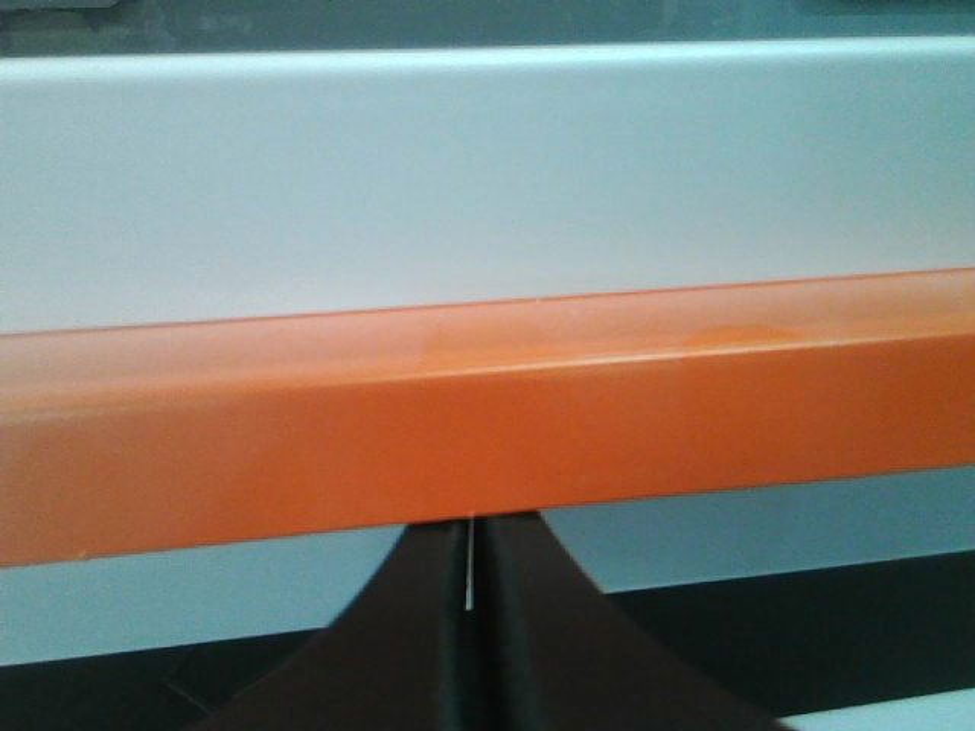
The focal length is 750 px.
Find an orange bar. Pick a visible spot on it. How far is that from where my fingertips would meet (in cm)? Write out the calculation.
Where the fingertips would meet: pixel (475, 524), depth: about 12.0 cm
Orange bar: pixel (210, 433), depth: about 9.1 cm
Ahead = object depth - fingertip depth = 9.1 - 12.0 = -2.9 cm
Right of the fingertips: about -3.2 cm
Down from the fingertips: about -1.8 cm
Total distance = sqrt(ahead^2 + right^2 + down^2) = sqrt((-2.9)^2 + (-3.2)^2 + (-1.8)^2) = 4.7 cm
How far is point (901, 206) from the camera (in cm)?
12.1
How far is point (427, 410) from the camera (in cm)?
9.3
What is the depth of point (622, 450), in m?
0.10
